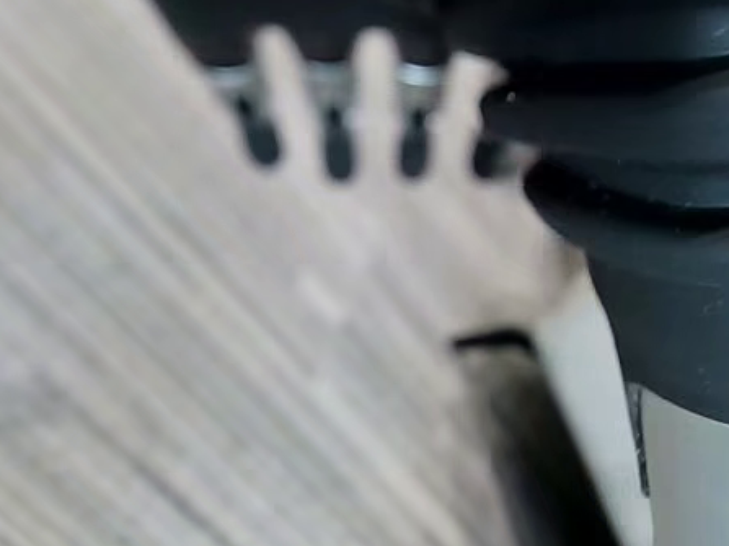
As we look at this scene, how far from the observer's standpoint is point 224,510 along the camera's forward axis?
0.301 metres

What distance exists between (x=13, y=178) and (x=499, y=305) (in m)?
0.513

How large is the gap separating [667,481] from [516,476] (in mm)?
463

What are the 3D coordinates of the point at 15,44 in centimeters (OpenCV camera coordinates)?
(-20.1, -13.2, 30.8)

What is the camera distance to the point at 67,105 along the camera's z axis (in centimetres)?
31.9

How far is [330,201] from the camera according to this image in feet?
1.540

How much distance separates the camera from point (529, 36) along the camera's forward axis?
0.066 meters

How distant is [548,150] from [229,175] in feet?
1.124

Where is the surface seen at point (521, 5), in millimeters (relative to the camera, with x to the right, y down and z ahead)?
(20, -34, 64)

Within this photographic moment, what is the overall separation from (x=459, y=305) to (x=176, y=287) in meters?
0.330

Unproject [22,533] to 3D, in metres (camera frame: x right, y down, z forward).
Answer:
(-0.148, 0.113, 0.233)

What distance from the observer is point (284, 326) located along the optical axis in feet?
1.244

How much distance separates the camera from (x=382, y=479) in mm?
397

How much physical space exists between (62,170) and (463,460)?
15.58 inches

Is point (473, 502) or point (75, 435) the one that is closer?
point (75, 435)

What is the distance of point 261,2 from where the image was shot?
9.6 centimetres

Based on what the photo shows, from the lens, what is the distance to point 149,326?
30.6 centimetres

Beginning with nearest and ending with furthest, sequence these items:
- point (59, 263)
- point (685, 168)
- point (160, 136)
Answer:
point (685, 168), point (59, 263), point (160, 136)

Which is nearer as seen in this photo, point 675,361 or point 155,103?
point 675,361

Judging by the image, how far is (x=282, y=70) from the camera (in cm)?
48.9

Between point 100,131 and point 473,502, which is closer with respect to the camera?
point 100,131

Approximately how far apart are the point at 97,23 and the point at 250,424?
0.285m

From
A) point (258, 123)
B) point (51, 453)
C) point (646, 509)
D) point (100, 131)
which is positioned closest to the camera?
point (258, 123)
